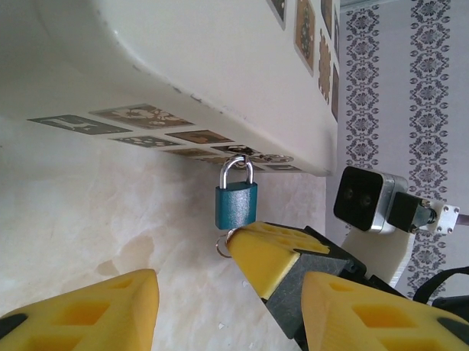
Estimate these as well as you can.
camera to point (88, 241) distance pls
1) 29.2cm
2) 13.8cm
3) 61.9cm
2
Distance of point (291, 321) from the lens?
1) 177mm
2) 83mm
1
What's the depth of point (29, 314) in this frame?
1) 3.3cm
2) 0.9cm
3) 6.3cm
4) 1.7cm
3
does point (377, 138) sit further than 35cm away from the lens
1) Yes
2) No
1
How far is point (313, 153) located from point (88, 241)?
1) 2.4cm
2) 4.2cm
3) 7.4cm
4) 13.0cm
4
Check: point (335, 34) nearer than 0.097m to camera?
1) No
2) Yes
1
